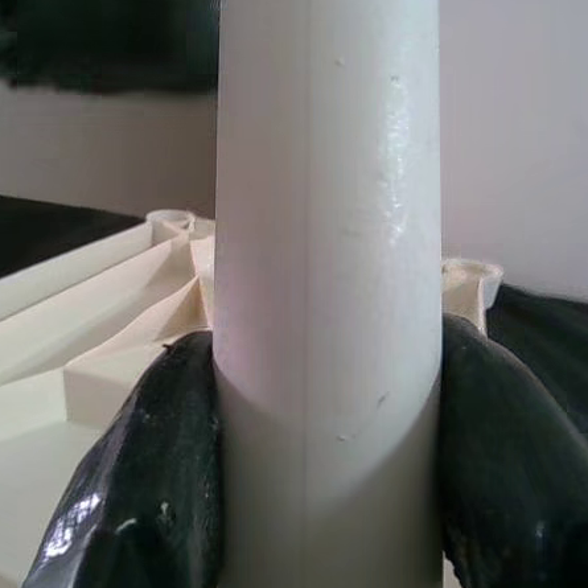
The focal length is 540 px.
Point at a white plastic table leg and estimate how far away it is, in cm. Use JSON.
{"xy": [328, 267], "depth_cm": 6.6}
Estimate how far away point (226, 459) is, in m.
0.072
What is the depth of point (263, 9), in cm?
6.9
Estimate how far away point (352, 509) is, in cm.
6.6
